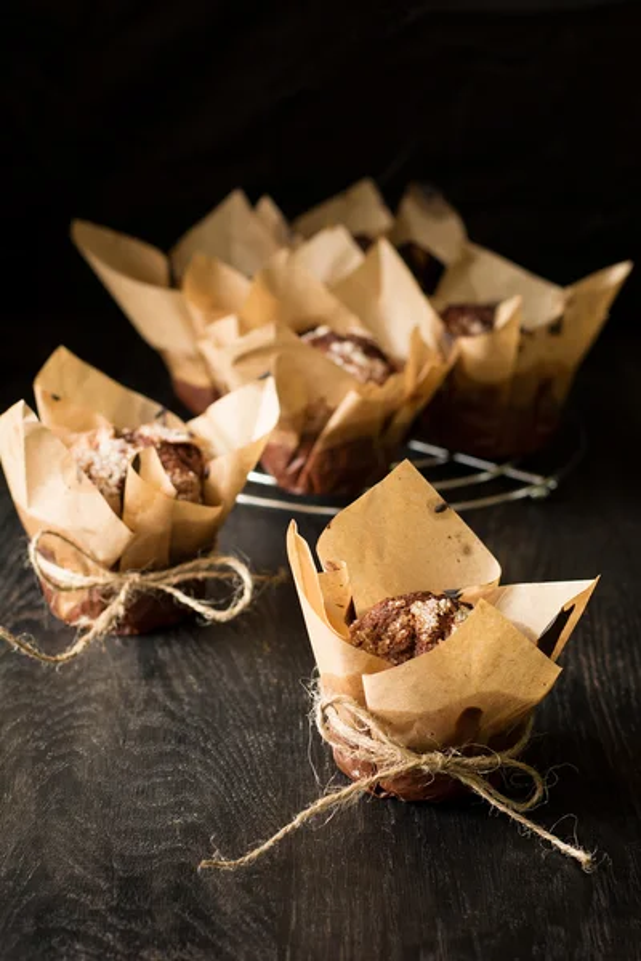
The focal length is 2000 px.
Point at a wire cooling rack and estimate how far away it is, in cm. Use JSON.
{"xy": [449, 479], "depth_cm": 99.0}
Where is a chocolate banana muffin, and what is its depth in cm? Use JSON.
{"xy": [127, 446], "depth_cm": 81.4}
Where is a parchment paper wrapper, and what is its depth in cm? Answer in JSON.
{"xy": [460, 663], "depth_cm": 68.5}
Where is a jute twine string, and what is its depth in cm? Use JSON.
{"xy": [406, 761], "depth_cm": 69.8}
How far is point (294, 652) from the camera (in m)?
0.817
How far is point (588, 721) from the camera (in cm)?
77.1
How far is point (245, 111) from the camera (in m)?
1.204
